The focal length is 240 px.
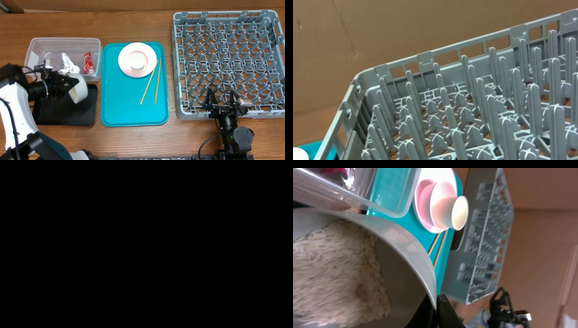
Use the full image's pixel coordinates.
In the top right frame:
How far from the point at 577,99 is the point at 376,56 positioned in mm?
421

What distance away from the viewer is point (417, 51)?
1.947 feet

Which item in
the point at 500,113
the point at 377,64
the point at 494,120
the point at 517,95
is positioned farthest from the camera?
the point at 377,64

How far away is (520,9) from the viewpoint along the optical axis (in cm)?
58.4

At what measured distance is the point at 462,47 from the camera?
50.2cm

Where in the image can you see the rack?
[475, 144]

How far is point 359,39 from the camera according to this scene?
565mm

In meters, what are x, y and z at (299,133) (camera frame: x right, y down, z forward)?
(-0.327, 0.129, 0.530)

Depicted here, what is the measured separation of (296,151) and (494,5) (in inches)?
20.42

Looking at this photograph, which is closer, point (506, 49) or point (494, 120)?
point (494, 120)

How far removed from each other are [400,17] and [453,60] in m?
0.159

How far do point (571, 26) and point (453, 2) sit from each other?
0.765ft

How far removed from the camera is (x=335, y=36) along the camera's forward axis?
0.556 m

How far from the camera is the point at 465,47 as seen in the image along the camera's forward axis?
0.505 m

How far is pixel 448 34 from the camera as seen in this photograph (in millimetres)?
585

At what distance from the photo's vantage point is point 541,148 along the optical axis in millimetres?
331

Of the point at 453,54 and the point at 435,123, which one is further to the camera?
the point at 453,54

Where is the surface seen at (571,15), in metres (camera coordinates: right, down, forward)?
(0.247, -0.120, 0.489)
